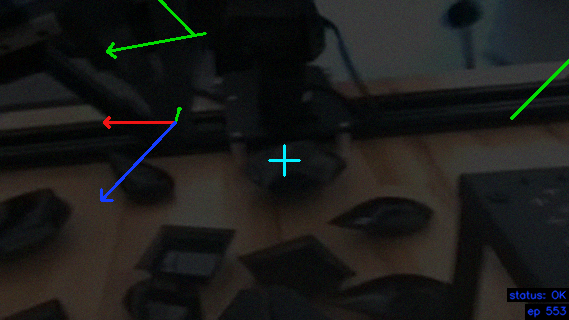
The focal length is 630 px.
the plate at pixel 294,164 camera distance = 57 cm
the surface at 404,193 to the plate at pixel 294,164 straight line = 10 cm
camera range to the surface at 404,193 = 56 cm
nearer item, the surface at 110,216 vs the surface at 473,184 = the surface at 473,184
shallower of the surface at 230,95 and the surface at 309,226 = the surface at 309,226
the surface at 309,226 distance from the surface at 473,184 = 24 cm
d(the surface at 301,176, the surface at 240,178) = 7 cm
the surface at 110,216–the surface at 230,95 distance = 23 cm
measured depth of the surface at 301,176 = 56 cm
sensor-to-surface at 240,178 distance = 59 cm
